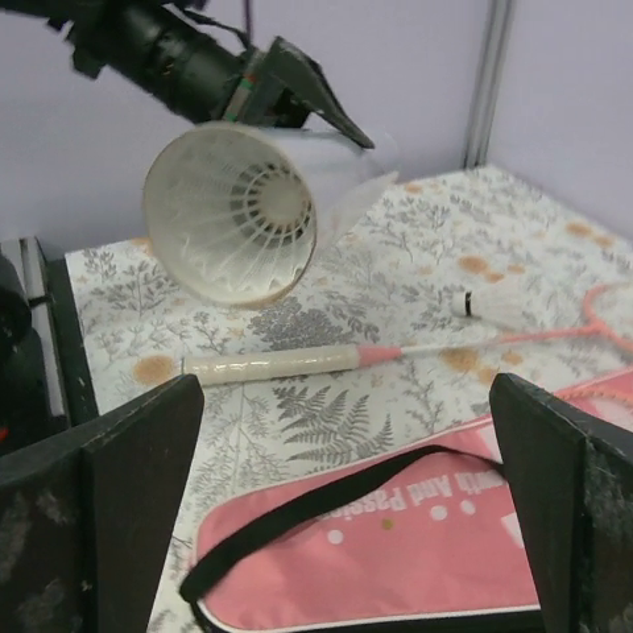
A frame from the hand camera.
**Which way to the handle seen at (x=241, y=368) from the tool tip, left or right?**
Left for the handle seen at (x=241, y=368).

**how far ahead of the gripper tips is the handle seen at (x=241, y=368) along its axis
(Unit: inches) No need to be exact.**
About 8 in, forward only.

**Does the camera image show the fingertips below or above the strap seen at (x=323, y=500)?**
In the camera image, the fingertips are above the strap seen at (x=323, y=500).

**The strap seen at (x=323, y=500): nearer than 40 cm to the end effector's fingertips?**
yes

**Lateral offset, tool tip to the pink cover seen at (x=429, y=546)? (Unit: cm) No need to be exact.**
6 cm right.

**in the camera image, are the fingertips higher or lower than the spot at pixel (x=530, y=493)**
The fingertips are higher in the camera image.

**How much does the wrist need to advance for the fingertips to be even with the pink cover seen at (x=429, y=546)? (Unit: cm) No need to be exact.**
About 3 cm, forward only.

